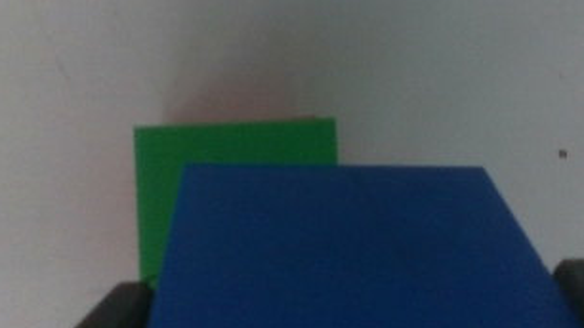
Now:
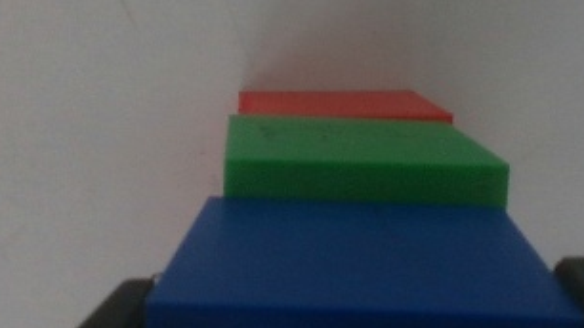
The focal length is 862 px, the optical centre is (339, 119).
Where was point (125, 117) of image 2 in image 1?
[67, 157]
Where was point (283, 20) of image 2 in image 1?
[190, 71]
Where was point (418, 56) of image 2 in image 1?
[300, 91]
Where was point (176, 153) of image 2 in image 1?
[111, 184]
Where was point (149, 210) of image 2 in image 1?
[91, 233]
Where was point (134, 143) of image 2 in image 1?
[76, 178]
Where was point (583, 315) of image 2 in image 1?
on the gripper
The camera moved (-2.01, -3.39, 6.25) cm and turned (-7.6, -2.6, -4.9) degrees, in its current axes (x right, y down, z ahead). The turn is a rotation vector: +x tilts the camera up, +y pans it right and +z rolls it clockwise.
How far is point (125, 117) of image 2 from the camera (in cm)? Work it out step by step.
In image 1: (67, 157)
Lens distortion: small
Without the rotation = (67, 157) rotated by (7.6, 2.6, 4.9) degrees = (111, 21)
Parallax in y = 21 - 117 = -96 px
Pixels from centre = 21 - 119 = -98 px
Depth = (focal length * move down - pixels from centre * move ahead) / parallax = (862 * (-3.39) - (-98) * 6.25) / (-96) = (-2922.18 - (-612.5)) / (-96) = -2309.68 / (-96) = 24.1 cm
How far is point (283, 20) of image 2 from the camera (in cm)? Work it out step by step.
In image 1: (190, 71)
Lens distortion: small
Without the rotation = (190, 71) rotated by (7.6, 2.6, 4.9) degrees = (237, -56)
Parallax in y = -56 - 20 = -76 px
Pixels from centre = -56 - 119 = -175 px
Depth = (focal length * move down - pixels from centre * move ahead) / parallax = (862 * (-3.39) - (-175) * 6.25) / (-76) = (-2922.18 - (-1093.75)) / (-76) = -1828.43 / (-76) = 24.1 cm
